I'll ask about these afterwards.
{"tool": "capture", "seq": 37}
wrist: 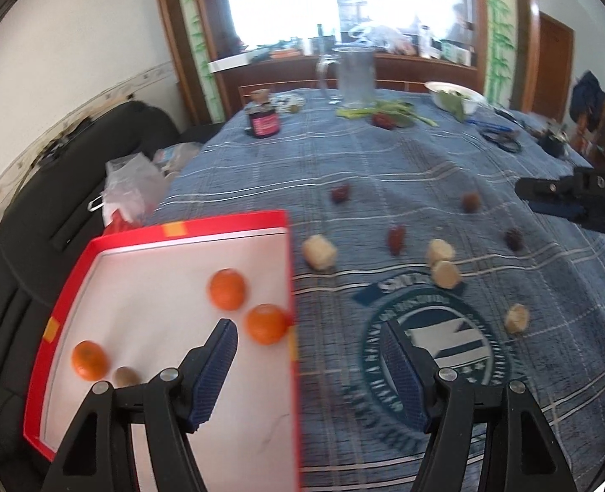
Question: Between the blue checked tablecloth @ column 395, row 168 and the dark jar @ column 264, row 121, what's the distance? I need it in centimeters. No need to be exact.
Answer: about 25 cm

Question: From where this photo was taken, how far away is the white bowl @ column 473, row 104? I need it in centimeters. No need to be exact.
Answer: about 44 cm

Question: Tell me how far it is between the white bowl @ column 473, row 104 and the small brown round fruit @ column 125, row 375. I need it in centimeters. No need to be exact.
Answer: about 74 cm

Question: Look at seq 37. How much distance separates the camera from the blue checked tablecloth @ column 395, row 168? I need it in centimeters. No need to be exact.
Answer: about 33 cm

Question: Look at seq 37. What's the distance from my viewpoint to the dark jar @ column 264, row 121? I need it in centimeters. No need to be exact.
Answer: about 43 cm

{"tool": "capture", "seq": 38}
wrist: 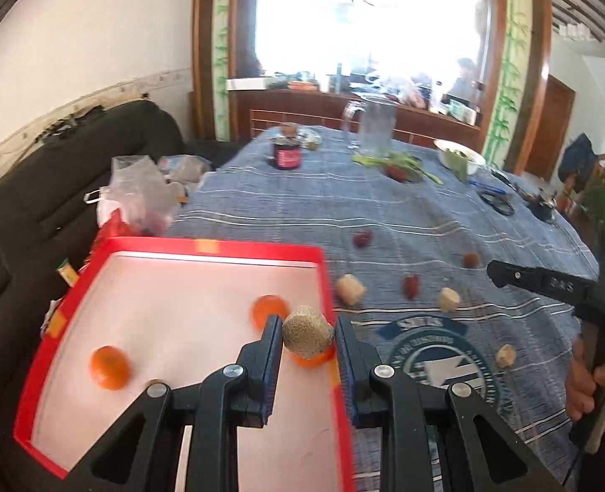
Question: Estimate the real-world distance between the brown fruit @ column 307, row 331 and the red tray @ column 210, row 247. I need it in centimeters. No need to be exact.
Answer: about 19 cm

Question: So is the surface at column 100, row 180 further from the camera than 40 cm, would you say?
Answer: yes

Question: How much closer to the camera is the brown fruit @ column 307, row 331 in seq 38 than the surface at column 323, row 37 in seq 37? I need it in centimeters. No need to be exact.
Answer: 78 cm

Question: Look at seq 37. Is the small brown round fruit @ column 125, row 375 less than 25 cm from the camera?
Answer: yes

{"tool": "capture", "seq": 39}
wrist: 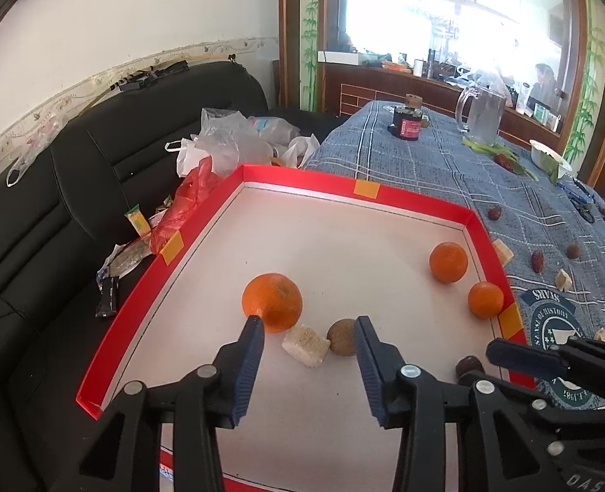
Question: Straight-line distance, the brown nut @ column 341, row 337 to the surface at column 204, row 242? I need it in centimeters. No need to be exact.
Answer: about 14 cm

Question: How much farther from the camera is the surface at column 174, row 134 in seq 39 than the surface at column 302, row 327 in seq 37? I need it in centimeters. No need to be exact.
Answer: 64 cm

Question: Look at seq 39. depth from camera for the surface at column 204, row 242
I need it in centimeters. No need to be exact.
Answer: about 21 cm

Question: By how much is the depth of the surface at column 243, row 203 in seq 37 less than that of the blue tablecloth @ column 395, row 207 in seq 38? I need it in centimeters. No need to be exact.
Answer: 9 cm

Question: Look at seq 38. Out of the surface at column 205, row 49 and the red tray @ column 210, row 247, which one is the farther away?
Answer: the surface at column 205, row 49

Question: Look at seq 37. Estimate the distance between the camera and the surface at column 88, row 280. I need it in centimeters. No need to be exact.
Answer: about 24 cm

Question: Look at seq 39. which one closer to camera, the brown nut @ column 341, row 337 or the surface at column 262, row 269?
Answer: the brown nut @ column 341, row 337

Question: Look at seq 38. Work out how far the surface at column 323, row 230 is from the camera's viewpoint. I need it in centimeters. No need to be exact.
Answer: about 34 cm

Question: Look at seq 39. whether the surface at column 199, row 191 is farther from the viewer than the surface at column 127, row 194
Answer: no

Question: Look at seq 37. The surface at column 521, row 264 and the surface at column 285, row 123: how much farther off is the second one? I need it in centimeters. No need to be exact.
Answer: about 30 cm

